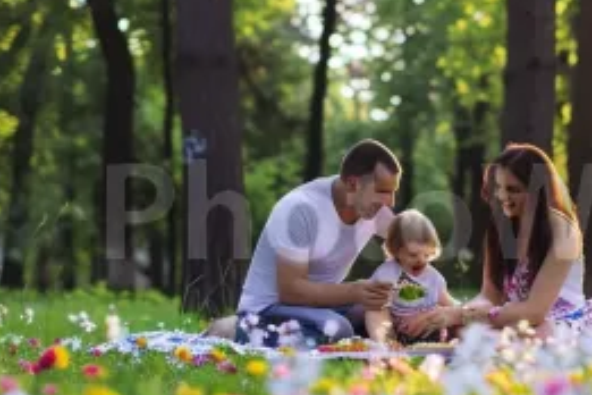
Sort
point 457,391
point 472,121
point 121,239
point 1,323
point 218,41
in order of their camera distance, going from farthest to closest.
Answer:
1. point 472,121
2. point 121,239
3. point 218,41
4. point 1,323
5. point 457,391

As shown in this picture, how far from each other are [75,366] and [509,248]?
3139mm

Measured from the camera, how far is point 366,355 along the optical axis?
284 inches

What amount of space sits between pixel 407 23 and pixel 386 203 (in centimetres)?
2296

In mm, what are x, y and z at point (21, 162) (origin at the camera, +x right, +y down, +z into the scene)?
(-5385, -690, 32363)

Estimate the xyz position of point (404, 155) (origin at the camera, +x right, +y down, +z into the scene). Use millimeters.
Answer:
(2363, -912, 35148)

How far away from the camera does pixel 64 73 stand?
30483 mm

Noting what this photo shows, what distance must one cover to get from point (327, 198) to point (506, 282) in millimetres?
1189

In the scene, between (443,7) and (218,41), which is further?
(443,7)

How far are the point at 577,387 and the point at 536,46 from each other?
10.7 m

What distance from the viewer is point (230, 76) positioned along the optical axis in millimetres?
13791

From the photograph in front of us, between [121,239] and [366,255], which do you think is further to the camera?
[366,255]

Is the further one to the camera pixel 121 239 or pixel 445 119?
pixel 445 119

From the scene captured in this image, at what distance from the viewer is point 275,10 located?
105 feet

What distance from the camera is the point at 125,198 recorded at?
2709 centimetres

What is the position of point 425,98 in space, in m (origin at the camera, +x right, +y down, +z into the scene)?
(2.64, -2.02, 33.10)

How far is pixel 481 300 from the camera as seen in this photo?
944 centimetres

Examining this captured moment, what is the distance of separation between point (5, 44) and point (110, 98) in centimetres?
887

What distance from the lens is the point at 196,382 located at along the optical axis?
6.54m

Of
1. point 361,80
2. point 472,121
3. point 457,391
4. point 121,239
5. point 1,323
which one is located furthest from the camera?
point 361,80

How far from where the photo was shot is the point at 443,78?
3239 centimetres

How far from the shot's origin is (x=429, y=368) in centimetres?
499

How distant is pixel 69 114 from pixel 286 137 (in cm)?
547
